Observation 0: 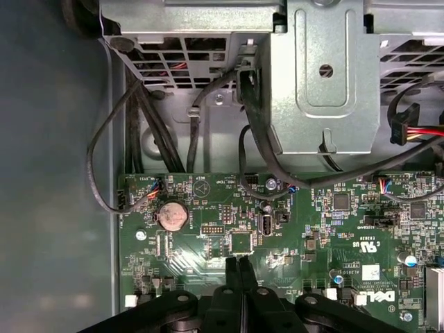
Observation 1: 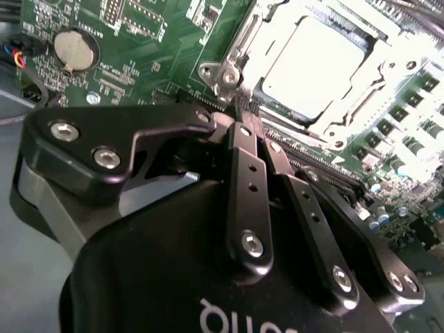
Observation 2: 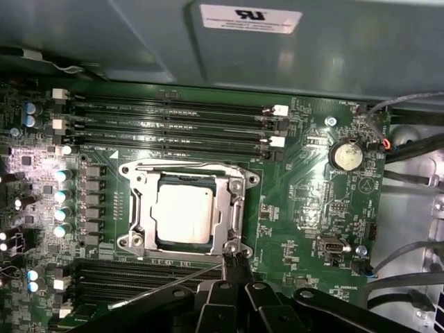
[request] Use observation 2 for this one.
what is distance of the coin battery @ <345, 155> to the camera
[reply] Estimated at 7.7in.
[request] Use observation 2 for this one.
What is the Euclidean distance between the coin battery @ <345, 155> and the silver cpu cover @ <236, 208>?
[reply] roughly 3.4in
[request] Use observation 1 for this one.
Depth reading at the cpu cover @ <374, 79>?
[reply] That's 5.8in.
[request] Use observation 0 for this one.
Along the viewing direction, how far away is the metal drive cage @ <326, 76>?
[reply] The camera is 4.6in from the metal drive cage @ <326, 76>.
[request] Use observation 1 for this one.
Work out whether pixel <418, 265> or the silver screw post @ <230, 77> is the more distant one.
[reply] That's pixel <418, 265>.
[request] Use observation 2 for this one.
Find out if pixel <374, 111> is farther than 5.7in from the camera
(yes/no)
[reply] yes
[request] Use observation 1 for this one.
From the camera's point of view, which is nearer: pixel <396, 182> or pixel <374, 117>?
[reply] Pixel <374, 117> is nearer.
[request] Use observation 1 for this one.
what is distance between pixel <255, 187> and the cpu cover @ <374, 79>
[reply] approx 4.2in
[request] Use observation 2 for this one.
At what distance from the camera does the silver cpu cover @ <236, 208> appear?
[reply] It's roughly 7.8in from the lens.
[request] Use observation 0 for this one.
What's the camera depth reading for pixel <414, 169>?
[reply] 8.4in from the camera.
